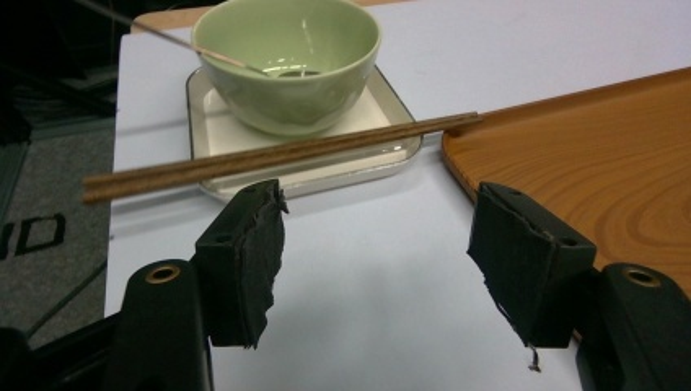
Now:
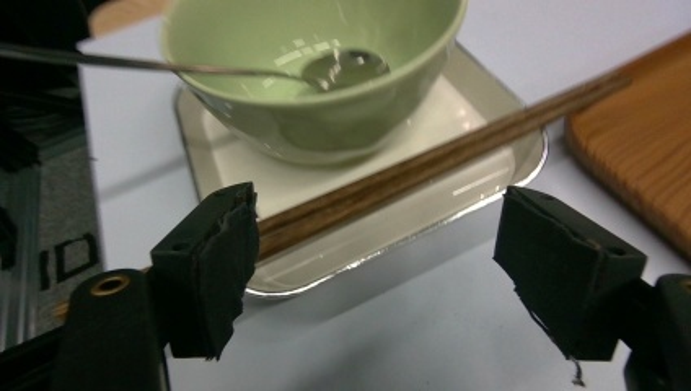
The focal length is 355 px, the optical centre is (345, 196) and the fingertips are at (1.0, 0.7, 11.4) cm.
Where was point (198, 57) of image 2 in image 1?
[214, 47]
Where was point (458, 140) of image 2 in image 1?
[365, 132]
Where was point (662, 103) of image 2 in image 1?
[506, 142]
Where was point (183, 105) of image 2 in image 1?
[192, 84]
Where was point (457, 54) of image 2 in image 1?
[376, 75]
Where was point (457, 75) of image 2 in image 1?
[376, 90]
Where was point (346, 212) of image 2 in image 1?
[283, 157]
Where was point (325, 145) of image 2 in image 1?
[281, 117]
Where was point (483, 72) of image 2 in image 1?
[392, 92]
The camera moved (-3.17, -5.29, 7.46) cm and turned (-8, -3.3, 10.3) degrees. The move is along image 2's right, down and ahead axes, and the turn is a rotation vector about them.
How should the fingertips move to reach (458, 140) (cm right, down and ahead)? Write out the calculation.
In image 1: (365, 132)
Lens distortion: small
Without the rotation = (365, 132) rotated by (8, 3.3, -10.3) degrees = (370, 74)
Shift in x = 370 − 458 = -88 px
Pixels from centre = 370 − 345 = 25 px
Depth = (focal length × move right − pixels from centre × move ahead) ÷ shift = (355 × (-3.17) − 25 × 7.46) ÷ (-88) = (-1125.35 − 186.5) ÷ (-88) = -1311.85 ÷ (-88) = 14.9 cm
Right of the camera = (x − centre x) × depth ÷ focal length = (458 − 345) × 14.9 ÷ 355 = 4.7 cm
Down from the camera = (y − centre y) × depth ÷ focal length = (140 − 196) × 14.9 ÷ 355 = -2.4 cm
Offset = (right, down, depth) − fingertips = (4.7, -2.4, 14.9) − (1.0, 0.7, 11.4) = (3.7, -3.1, 3.5) cm
Between the fingers? no
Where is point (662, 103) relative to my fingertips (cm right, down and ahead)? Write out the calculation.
In image 1: (506, 142)
Lens distortion: small
Without the rotation = (506, 142) rotated by (8, 3.3, -10.3) degrees = (520, 56)
Shift in x = 520 − 662 = -142 px
Pixels from centre = 520 − 345 = 175 px
Depth = (focal length × move right − pixels from centre × move ahead) ÷ shift = (355 × (-3.17) − 175 × 7.46) ÷ (-142) = (-1125.35 − 1305.5) ÷ (-142) = -2430.85 ÷ (-142) = 17.1 cm
Right of the camera = (x − centre x) × depth ÷ focal length = (662 − 345) × 17.1 ÷ 355 = 15.3 cm
Down from the camera = (y − centre y) × depth ÷ focal length = (103 − 196) × 17.1 ÷ 355 = -4.5 cm
Offset = (right, down, depth) − fingertips = (15.3, -4.5, 17.1) − (1.0, 0.7, 11.4) = (14.3, -5.2, 5.7) cm
Between the fingers? no
